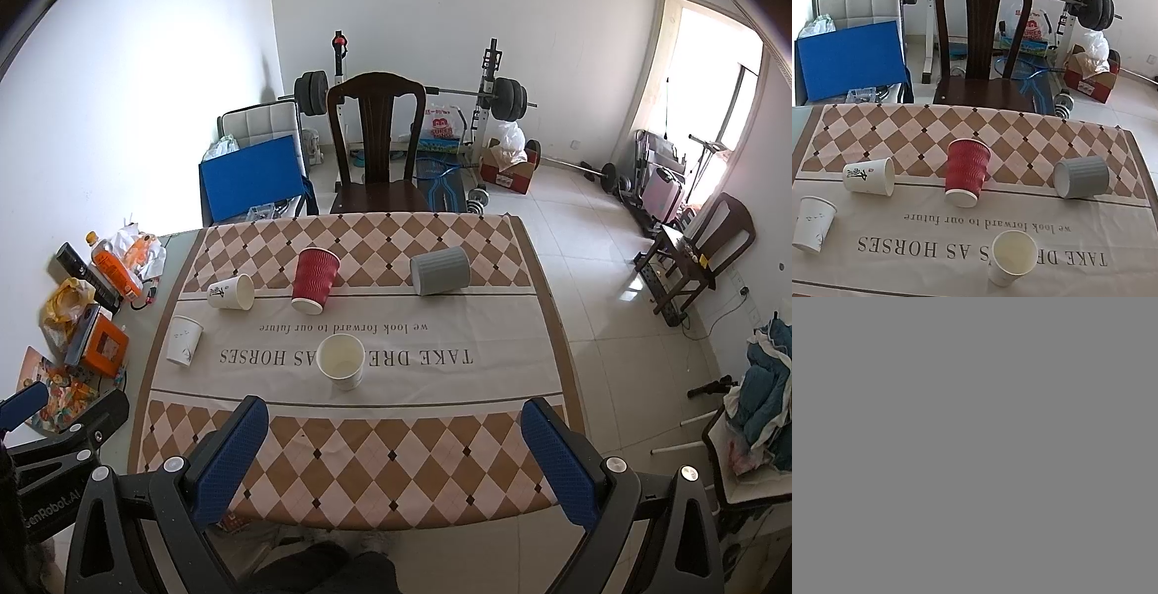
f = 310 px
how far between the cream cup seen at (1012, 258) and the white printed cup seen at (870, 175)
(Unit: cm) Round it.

29 cm

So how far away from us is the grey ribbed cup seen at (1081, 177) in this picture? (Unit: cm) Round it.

59 cm

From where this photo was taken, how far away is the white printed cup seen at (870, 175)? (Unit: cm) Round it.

53 cm

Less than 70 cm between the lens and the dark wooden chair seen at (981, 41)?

no

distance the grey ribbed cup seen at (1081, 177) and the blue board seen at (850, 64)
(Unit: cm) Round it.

103 cm

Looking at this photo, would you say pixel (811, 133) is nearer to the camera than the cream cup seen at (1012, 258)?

no

